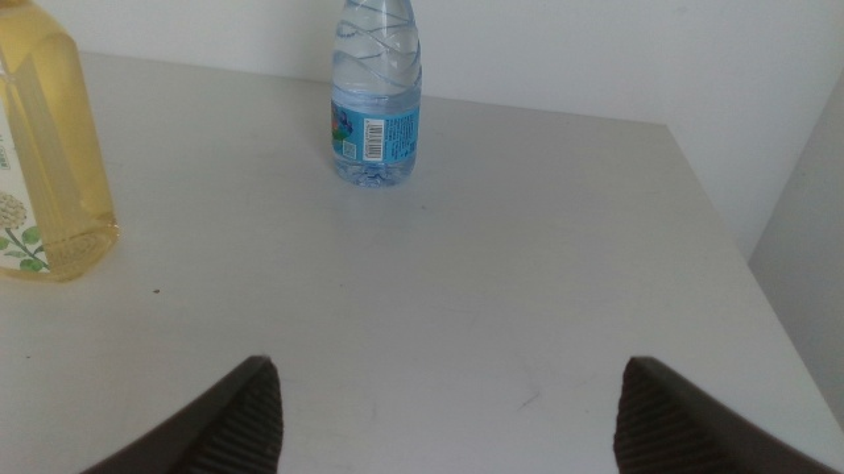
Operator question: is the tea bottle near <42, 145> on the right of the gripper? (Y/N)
N
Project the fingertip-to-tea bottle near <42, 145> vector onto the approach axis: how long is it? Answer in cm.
19.2 centimetres
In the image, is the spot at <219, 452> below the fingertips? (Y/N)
Y
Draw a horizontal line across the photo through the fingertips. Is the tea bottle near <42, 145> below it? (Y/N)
N
